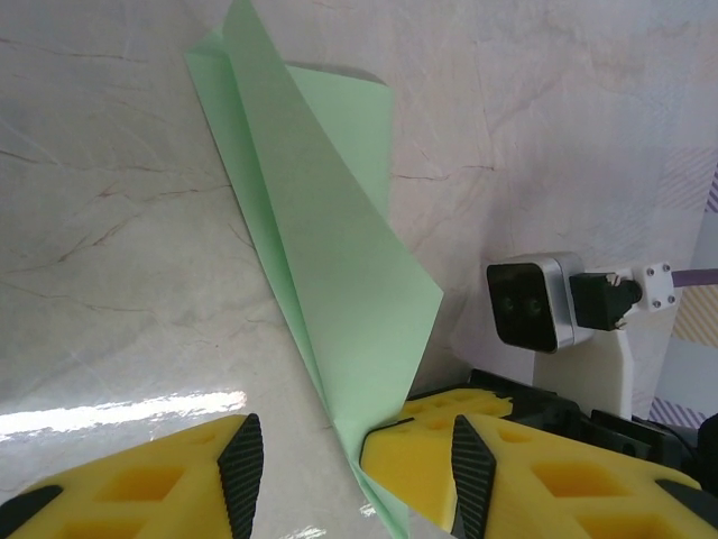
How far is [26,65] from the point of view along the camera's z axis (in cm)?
9.4

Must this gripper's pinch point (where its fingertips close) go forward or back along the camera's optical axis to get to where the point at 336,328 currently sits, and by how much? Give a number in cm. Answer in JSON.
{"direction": "forward", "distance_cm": 5.8}

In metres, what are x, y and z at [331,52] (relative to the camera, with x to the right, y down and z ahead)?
(-0.007, -0.071, 0.143)

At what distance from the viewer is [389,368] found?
16.3cm

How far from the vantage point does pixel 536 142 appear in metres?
0.240

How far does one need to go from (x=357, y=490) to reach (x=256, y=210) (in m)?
0.137

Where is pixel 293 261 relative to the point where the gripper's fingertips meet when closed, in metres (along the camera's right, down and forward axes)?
(-0.019, -0.038, 0.046)

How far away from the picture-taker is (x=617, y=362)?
0.182 metres

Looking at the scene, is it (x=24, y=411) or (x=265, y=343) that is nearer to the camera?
(x=24, y=411)

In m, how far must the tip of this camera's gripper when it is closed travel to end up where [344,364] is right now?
0.064

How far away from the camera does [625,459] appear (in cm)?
6.9

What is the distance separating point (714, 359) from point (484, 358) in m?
0.507

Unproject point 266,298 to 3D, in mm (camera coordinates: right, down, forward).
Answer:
(-29, 9, 146)

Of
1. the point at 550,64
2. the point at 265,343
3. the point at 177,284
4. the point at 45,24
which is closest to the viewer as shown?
the point at 45,24

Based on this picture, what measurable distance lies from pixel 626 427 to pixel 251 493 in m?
0.154

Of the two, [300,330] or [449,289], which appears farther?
[449,289]

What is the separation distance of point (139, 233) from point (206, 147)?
0.030 meters

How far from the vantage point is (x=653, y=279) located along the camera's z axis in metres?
0.180

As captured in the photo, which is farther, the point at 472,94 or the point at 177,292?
the point at 472,94

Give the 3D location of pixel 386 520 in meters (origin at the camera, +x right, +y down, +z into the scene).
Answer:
(0.015, 0.113, 0.198)

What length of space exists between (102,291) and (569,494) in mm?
113

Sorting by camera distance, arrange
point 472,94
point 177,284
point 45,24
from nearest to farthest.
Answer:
point 45,24, point 177,284, point 472,94

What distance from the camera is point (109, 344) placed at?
0.117 metres

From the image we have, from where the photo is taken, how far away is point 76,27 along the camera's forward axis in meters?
0.098

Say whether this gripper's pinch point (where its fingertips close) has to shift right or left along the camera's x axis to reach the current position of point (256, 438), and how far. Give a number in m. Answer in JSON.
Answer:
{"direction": "left", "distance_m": 0.021}

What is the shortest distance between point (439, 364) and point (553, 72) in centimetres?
16.9

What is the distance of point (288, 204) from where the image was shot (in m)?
0.132
